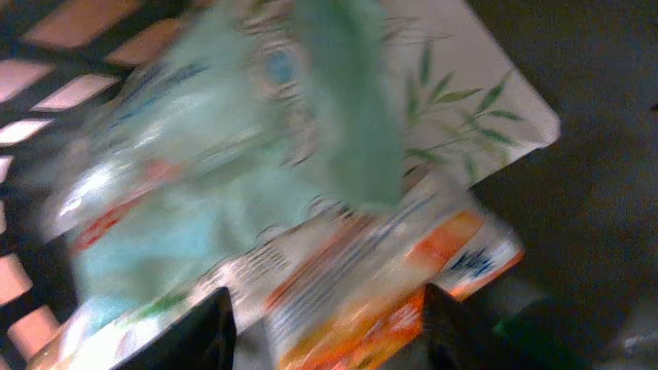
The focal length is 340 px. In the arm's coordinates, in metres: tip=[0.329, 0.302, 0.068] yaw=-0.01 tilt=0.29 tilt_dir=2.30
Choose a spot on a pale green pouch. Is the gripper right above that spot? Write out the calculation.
Pale green pouch: at (238, 135)
Where the gripper would land: (326, 303)
Error right in the image ≈ -0.018 m
Error up in the image ≈ 0.048 m
Image right, in the arm's axes = (cos(yaw), sin(yaw)) = (cos(-0.01), sin(-0.01)) = (1.000, -0.010)
Image up, in the arm's axes = (-sin(yaw), cos(yaw)) = (0.010, 1.000)
Move = error right × image right + error up × image up = -0.018 × (1.000, -0.010) + 0.048 × (0.010, 1.000) = (-0.018, 0.048) m
Goal = tip + move = (0.329, 0.302) + (-0.018, 0.048) = (0.311, 0.350) m
Length of the move = √((-0.018)² + 0.048²) = 0.051 m
Lined up (within 0.02 m)? 0.051 ≥ 0.02, so no
